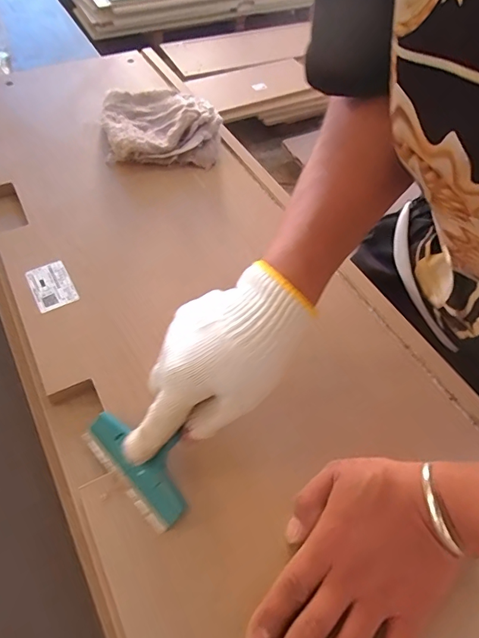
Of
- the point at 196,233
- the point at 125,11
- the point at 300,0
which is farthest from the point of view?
the point at 300,0

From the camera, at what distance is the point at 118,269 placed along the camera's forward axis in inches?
18.67

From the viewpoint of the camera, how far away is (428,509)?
323 millimetres

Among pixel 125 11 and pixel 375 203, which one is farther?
pixel 125 11

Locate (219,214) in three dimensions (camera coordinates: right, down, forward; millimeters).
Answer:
(-25, -131, 538)

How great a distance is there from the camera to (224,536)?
1.115 feet

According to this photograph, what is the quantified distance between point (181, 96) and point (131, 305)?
36.5 centimetres

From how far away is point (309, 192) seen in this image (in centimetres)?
33.9

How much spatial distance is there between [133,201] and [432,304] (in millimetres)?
380

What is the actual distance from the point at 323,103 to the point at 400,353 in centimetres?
162.5

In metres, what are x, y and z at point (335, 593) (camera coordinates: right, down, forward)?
(0.061, 0.177, 0.304)

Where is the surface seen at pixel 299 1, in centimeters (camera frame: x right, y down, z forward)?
(31.7, -169.5, 225.6)

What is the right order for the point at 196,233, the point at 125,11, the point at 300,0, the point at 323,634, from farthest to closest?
the point at 300,0 → the point at 125,11 → the point at 196,233 → the point at 323,634

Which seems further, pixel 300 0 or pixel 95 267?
pixel 300 0

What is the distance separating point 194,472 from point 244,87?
1695 millimetres

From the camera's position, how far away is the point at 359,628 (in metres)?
0.297

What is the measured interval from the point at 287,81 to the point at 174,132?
1.377 meters

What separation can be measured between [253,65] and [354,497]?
1.872 metres

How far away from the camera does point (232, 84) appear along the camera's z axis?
5.534ft

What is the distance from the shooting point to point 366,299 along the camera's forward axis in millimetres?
482

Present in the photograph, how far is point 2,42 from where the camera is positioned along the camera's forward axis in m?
0.789

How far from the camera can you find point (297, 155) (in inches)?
63.83

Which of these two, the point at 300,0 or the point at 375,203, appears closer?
the point at 375,203
